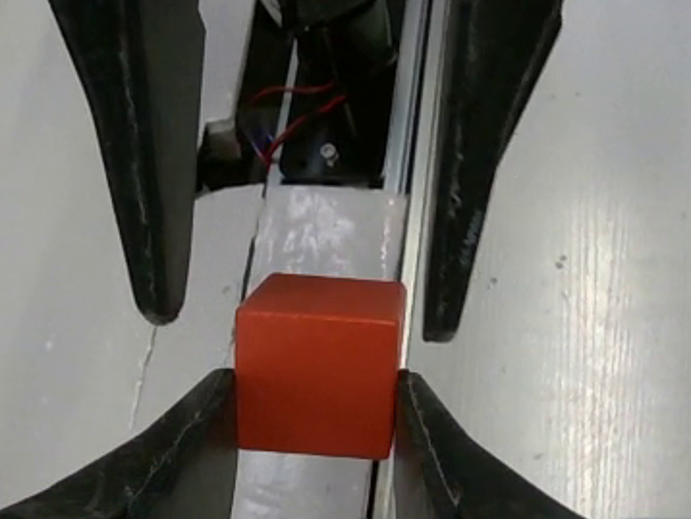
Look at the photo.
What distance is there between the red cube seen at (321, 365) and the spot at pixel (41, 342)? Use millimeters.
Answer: 400 mm.
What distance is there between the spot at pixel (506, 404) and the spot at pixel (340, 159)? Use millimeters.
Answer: 187 mm.
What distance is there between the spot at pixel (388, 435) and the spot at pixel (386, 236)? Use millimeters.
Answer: 326 mm.
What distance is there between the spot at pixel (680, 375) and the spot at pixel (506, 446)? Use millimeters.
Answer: 101 mm.
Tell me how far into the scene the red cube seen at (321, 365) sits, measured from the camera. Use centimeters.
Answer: 13.8 cm.
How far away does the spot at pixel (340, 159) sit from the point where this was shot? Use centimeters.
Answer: 49.0 cm.
